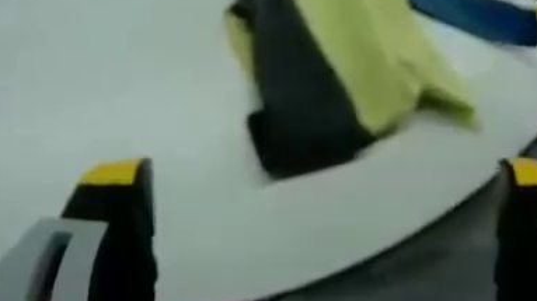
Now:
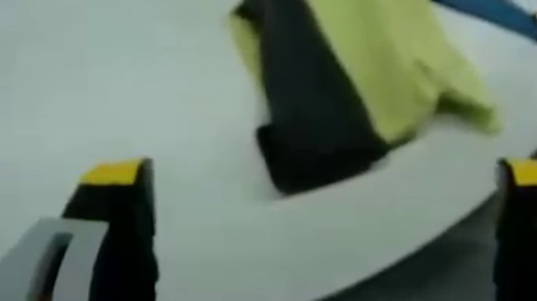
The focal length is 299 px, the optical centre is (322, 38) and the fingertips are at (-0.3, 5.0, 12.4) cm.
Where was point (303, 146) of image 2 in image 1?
[292, 134]
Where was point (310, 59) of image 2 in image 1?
[299, 54]
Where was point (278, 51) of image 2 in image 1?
[269, 46]
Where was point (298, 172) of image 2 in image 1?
[287, 159]
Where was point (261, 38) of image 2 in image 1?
[253, 34]
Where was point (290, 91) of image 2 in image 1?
[280, 83]
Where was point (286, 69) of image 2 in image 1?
[276, 62]
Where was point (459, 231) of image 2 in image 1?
[442, 225]
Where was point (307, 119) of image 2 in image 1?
[296, 109]
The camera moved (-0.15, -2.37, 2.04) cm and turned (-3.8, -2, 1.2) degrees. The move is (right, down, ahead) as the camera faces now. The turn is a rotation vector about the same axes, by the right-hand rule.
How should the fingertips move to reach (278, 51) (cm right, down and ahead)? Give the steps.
In image 1: (269, 46)
Lens distortion: small
Without the rotation = (269, 46) rotated by (3.8, 2, -1.2) degrees = (280, 27)
Shift in y = 27 - 51 = -24 px
Pixels from centre = 27 - 38 = -11 px
Depth = (focal length · move down - pixels from centre · move ahead) / shift = (299 · (-2.37) - (-11) · 2.04) / (-24) = (-708.63 - (-22.44)) / (-24) = -686.19 / (-24) = 28.6 cm
Right of the camera = (x - centre x) · depth / focal length = (278 - 322) · 28.6 / 299 = -4.2 cm
Down from the camera = (y - centre y) · depth / focal length = (51 - 38) · 28.6 / 299 = 1.2 cm
Offset = (right, down, depth) - fingertips = (-4.2, 1.2, 28.6) - (-0.3, 5.0, 12.4) = (-3.9, -3.8, 16.2) cm
Between the fingers? no
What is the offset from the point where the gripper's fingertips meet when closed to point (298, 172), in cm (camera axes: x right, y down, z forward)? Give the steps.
In image 1: (287, 159)
Lens distortion: too large to triangulate
Depth ≈ 21.7 cm
Right of the camera ≈ -1.9 cm
Down from the camera ≈ 10.5 cm
Offset = (right, down, depth) - fingertips = (-1.9, 10.5, 21.7) - (-0.3, 5.0, 12.4) = (-1.6, 5.5, 9.3) cm
Between the fingers? no
